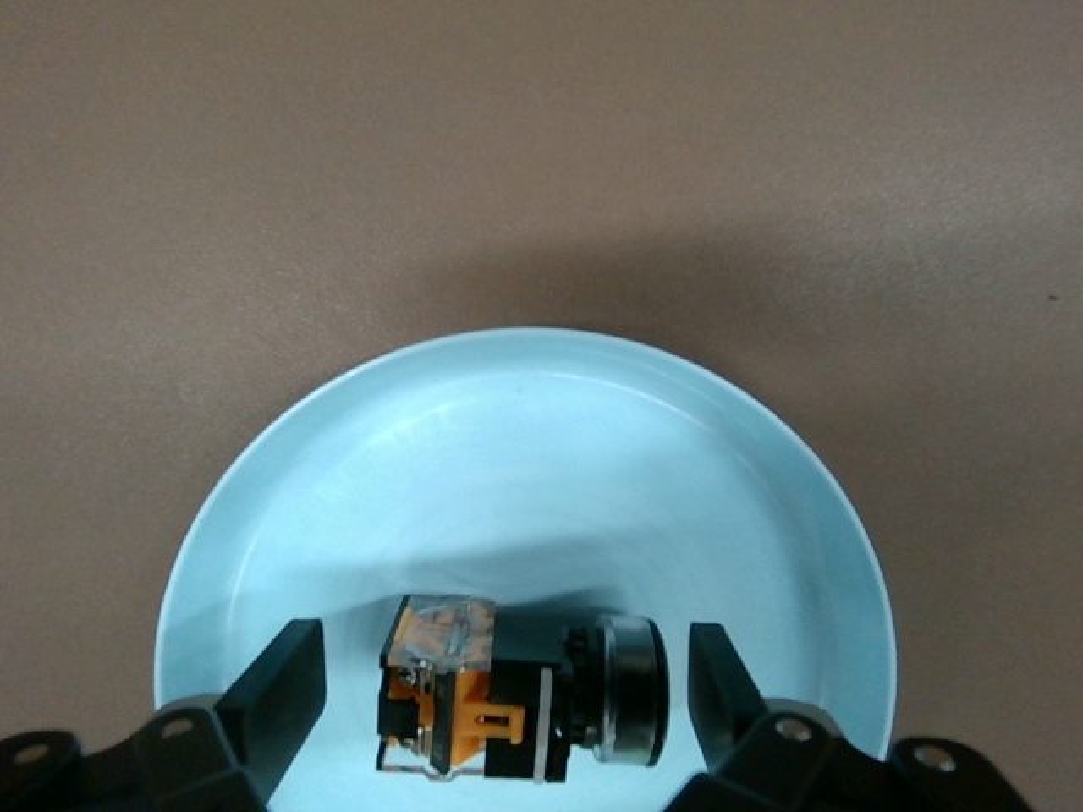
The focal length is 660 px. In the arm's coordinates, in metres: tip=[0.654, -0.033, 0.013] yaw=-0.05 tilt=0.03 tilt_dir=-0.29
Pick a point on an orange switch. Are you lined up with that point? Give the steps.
Orange switch: pixel (508, 694)
Spot straight below the gripper: (505, 661)
Gap right in the image ~ 0.001 m
Gap up in the image ~ -0.001 m
Image right, in the arm's axes = (cos(yaw), sin(yaw)) = (cos(-0.05), sin(-0.05)) = (0.999, -0.050)
Image up, in the arm's axes = (-sin(yaw), cos(yaw)) = (0.050, 0.999)
Move = gap right * image right + gap up * image up = 0.001 * (0.999, -0.050) + (-0.001) * (0.050, 0.999) = (0.001, -0.001) m
Target = tip + move = (0.654, -0.033) + (0.001, -0.001) = (0.655, -0.034) m
Distance to move = sqrt(0.001**2 + (-0.001)**2) = 0.001 m
Lined up (within 0.02 m)? 0.001 < 0.02, so yes
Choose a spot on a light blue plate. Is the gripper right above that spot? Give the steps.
Light blue plate: pixel (508, 423)
Spot straight below the gripper: (505, 661)
Gap right in the image ~ 0.002 m
Gap up in the image ~ 0.059 m
Image right, in the arm's axes = (cos(yaw), sin(yaw)) = (cos(-0.05), sin(-0.05)) = (0.999, -0.050)
Image up, in the arm's axes = (-sin(yaw), cos(yaw)) = (0.050, 0.999)
Move = gap right * image right + gap up * image up = 0.002 * (0.999, -0.050) + 0.059 * (0.050, 0.999) = (0.005, 0.059) m
Target = tip + move = (0.654, -0.033) + (0.005, 0.059) = (0.659, 0.026) m
Distance to move = sqrt(0.005**2 + 0.059**2) = 0.059 m
Lined up (within 0.02 m)? 0.059 >= 0.02, so no
